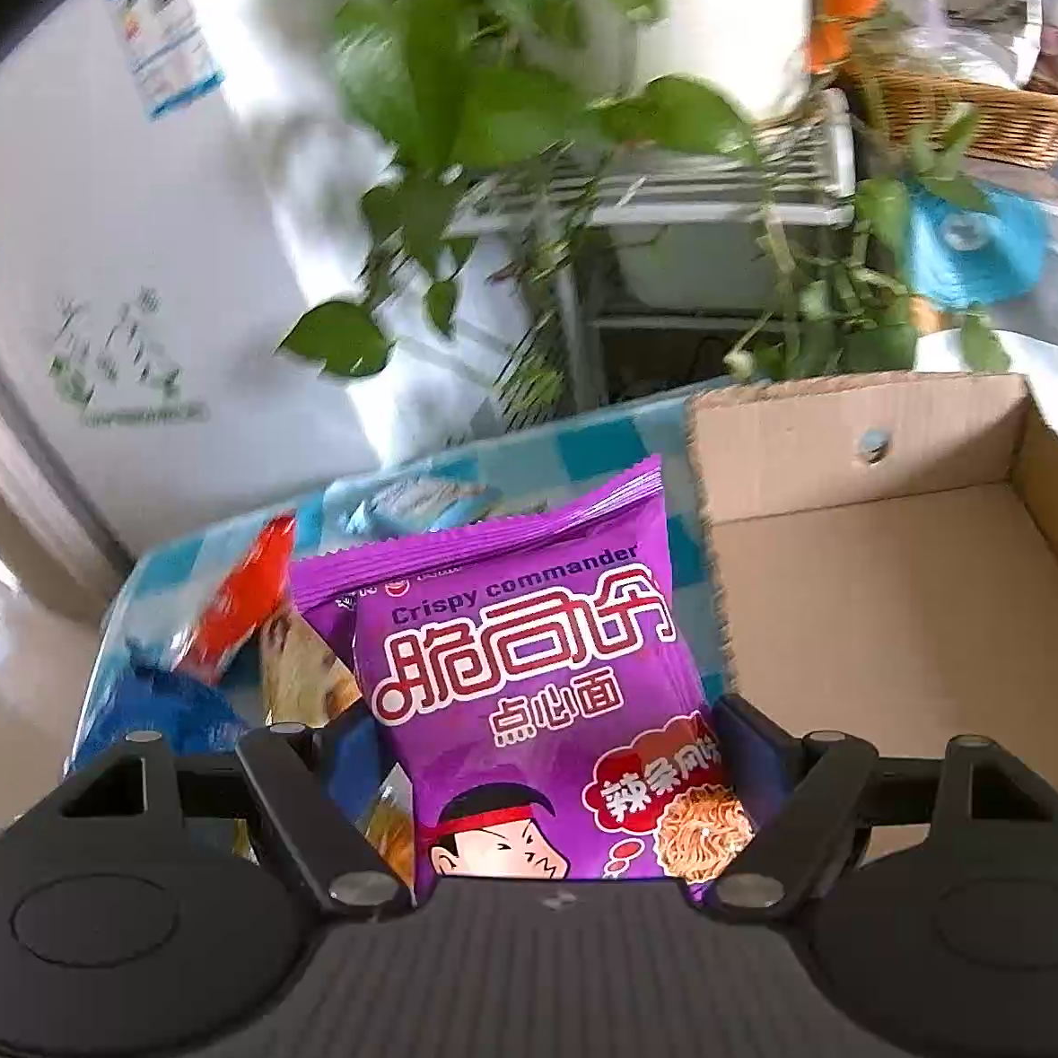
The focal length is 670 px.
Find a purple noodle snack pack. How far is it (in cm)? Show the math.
Location: (521, 660)
Endpoints: (395, 754), (694, 664)
Size in pixels = sqrt((694 - 395)^2 + (754 - 664)^2) = 312 px
True size: about 5.9 cm
Depth = focal length * true size / size in pixels = 670 * 5.9 / 312 = 12.7 cm
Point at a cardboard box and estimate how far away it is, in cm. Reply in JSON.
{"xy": [920, 596], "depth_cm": 28.1}
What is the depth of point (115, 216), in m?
0.342
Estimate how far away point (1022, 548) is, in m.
0.283
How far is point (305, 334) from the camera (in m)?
0.320
